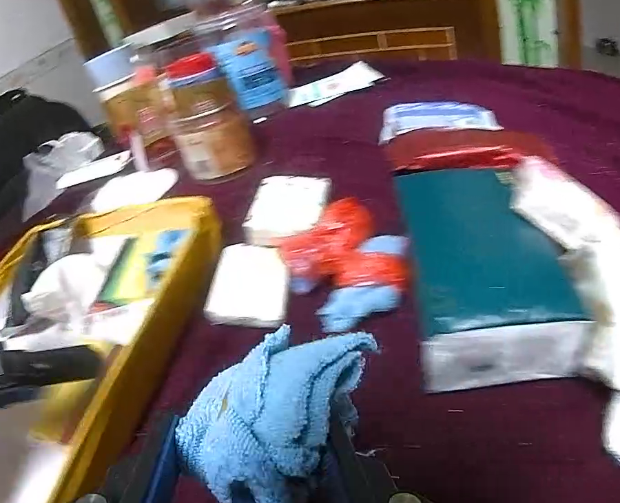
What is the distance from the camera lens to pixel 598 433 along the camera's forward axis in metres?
0.17

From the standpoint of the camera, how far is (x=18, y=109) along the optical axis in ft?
3.96

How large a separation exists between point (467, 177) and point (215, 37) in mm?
393

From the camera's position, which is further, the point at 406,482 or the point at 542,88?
the point at 542,88

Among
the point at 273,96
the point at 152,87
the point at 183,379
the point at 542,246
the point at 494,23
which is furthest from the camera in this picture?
the point at 494,23

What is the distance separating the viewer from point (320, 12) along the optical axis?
1.11m

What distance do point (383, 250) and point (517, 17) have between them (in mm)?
1254

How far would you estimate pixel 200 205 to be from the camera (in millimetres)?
337

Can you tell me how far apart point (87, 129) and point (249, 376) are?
66.68 inches

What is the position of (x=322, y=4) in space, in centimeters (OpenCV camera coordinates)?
(5.9, -71.9, 108.3)

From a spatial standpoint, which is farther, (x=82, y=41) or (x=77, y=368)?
(x=82, y=41)

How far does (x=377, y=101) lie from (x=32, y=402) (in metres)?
0.52

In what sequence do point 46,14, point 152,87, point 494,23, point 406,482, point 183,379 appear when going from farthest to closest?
point 46,14, point 494,23, point 152,87, point 183,379, point 406,482

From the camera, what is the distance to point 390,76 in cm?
62.7

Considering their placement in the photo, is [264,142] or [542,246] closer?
[542,246]

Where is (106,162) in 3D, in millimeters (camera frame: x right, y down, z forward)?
(-278, -133, 537)

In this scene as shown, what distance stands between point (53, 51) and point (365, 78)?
1.61m

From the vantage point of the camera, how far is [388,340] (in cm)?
24.5

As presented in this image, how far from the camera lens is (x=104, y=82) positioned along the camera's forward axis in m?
0.50

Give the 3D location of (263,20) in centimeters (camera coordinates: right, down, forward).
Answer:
(-5.1, -31.5, 51.4)

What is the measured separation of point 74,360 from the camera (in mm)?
190

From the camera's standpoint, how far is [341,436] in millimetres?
95

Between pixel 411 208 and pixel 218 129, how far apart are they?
24.2 cm
